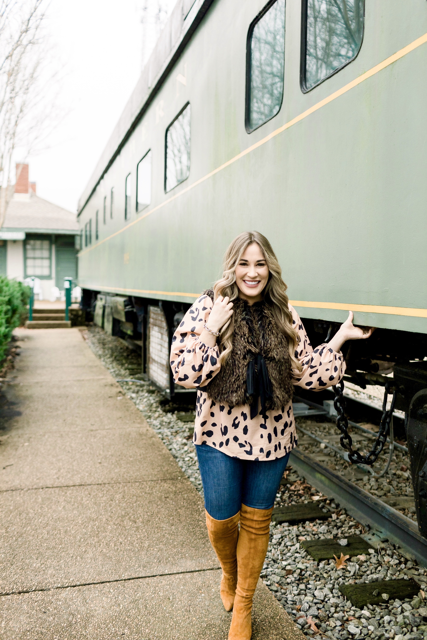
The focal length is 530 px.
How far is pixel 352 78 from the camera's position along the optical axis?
217 cm

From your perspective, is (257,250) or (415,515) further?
(415,515)

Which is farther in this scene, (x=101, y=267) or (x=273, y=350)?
(x=101, y=267)

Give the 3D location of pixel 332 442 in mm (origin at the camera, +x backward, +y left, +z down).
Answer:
(-4695, -1055, 1090)

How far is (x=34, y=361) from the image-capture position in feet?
29.8

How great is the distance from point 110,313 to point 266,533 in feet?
28.2

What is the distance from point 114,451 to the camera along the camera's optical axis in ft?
14.7

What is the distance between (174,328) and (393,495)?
3076 millimetres

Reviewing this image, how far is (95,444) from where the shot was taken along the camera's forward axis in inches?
183

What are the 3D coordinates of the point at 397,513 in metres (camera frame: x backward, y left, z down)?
(-2.91, -1.01, 1.07)

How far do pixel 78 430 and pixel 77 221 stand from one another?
16958mm

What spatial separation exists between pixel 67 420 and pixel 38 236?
749 inches

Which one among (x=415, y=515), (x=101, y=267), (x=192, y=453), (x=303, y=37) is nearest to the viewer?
(x=303, y=37)

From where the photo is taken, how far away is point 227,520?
2047 mm

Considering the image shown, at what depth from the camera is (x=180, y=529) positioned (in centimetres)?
312

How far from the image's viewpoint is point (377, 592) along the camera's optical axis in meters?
2.53

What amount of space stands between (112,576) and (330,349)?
1.57 m

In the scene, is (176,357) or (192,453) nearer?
(176,357)

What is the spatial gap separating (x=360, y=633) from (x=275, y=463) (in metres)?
0.90

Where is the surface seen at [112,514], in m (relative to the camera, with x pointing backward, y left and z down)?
(-3.29, 0.63, 1.21)

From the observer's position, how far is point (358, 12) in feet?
7.16

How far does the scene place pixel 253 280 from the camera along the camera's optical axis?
6.60 feet

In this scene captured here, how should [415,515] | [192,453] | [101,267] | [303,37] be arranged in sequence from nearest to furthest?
[303,37] < [415,515] < [192,453] < [101,267]
